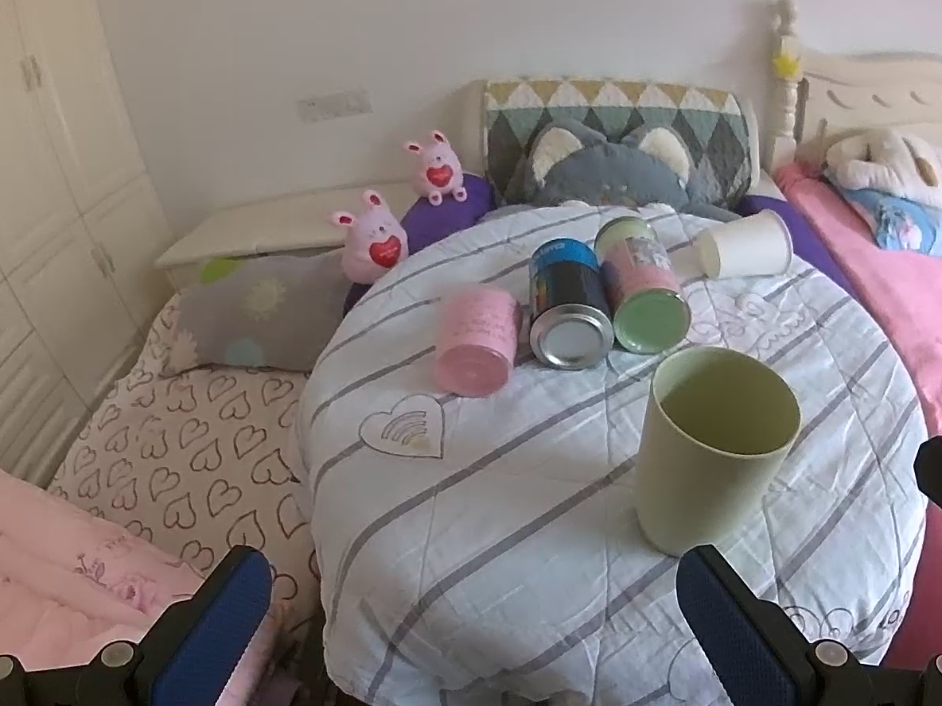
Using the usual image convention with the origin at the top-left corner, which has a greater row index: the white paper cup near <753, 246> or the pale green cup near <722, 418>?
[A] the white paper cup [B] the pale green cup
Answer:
[B] the pale green cup
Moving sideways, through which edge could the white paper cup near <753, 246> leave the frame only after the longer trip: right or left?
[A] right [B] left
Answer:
[B] left
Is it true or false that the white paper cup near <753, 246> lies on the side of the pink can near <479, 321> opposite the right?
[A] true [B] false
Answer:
[B] false
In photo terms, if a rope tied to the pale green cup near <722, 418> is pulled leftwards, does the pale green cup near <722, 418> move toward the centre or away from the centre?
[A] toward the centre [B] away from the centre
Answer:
[A] toward the centre
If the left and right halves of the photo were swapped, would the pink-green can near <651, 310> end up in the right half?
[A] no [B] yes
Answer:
[A] no
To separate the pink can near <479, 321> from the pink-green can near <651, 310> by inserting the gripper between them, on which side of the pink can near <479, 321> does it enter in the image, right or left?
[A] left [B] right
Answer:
[B] right
